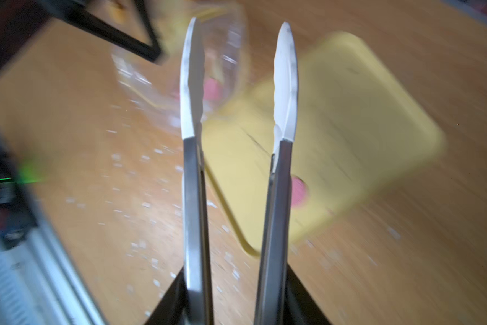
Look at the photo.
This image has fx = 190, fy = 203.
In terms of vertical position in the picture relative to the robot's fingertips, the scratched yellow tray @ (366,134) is further up.
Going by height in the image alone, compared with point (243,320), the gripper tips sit higher.
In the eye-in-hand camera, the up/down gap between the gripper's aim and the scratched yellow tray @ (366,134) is 4 millimetres up.
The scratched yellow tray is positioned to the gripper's right.
